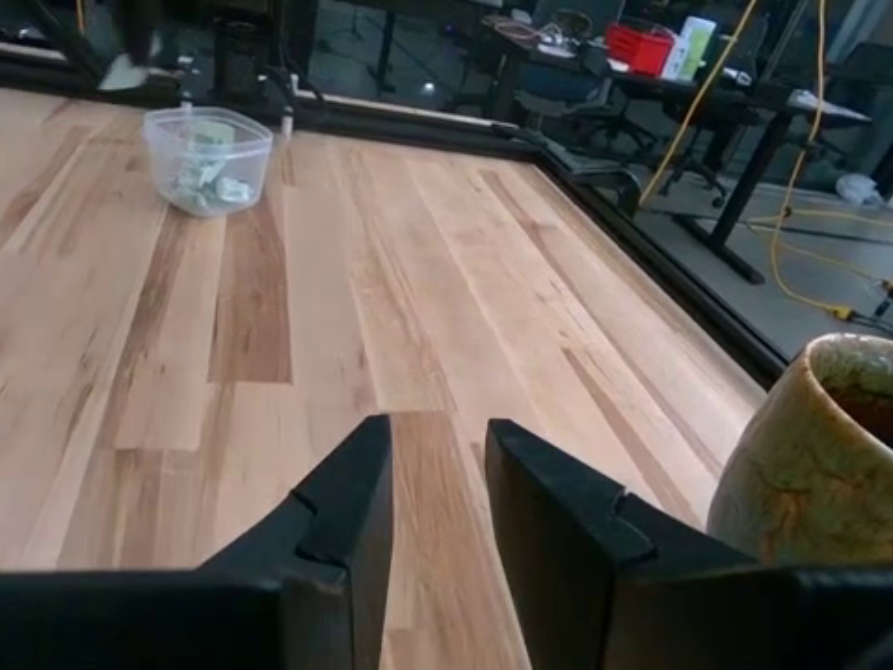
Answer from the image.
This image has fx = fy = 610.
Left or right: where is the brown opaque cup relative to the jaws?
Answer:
Right.
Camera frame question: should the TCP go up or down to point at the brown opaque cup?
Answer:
Down.
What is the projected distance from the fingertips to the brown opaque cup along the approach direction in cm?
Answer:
5.5 cm.
